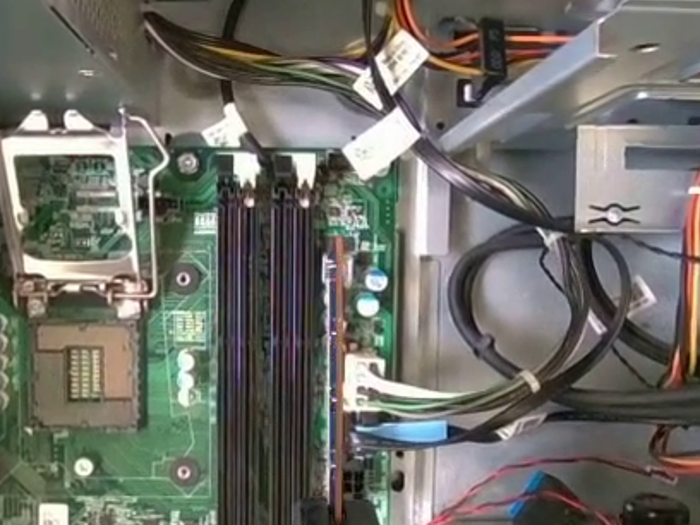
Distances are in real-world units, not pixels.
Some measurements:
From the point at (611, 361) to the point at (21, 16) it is 24.3 centimeters.
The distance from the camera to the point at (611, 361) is 28.2 centimeters.
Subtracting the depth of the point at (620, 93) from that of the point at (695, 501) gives 10.5 centimeters.
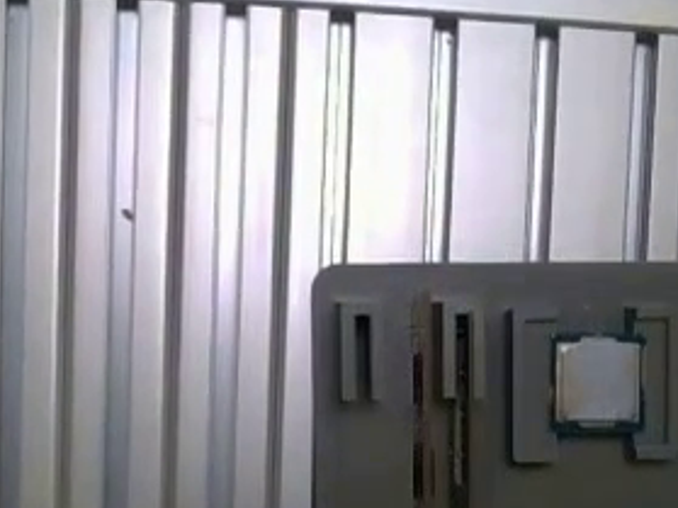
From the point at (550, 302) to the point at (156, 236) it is 15.0 centimeters.
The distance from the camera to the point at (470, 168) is 37.3 centimeters.
